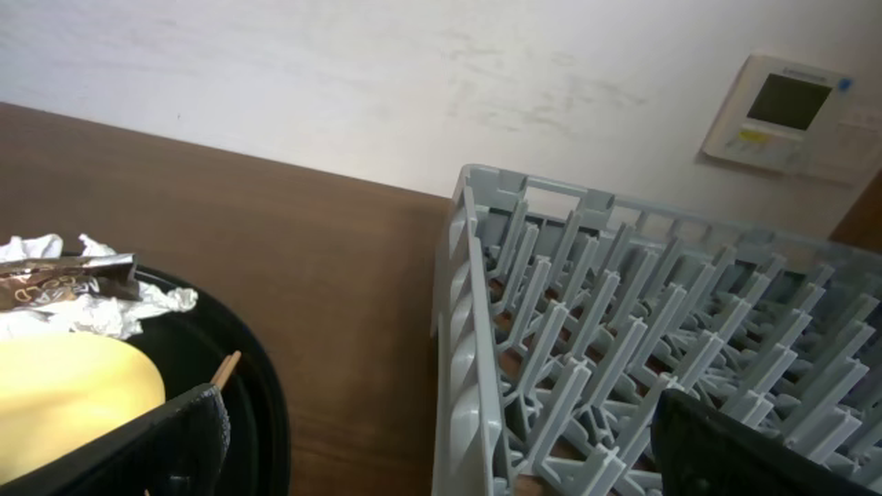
### To blur out the part of the bowl seen at <69, 400> for privacy, which half of the image should I blur, left or right?
left

### Should someone behind the camera, looking the same way, grab the bowl seen at <69, 400> with their left or right hand if they want to reach across their body?
right

